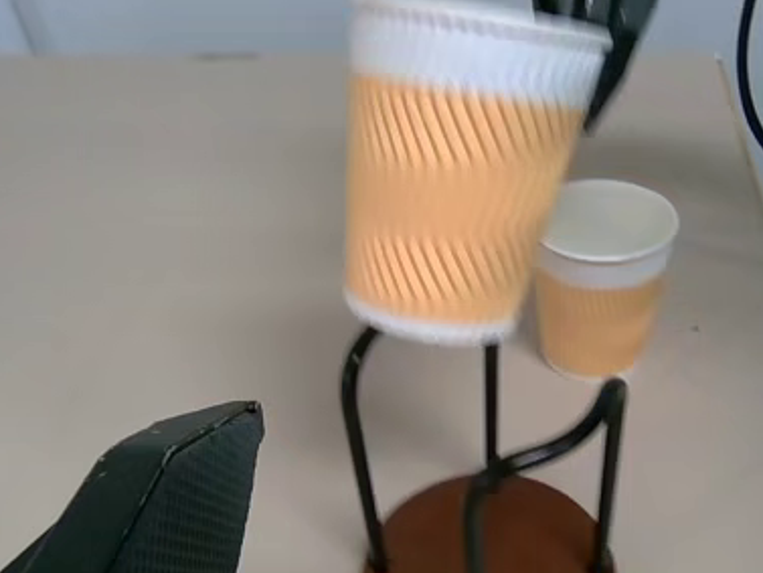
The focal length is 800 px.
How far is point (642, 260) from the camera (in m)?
0.349
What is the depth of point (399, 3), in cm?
20.8
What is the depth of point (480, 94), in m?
0.210
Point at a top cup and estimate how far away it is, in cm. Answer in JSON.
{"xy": [468, 92], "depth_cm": 21.0}
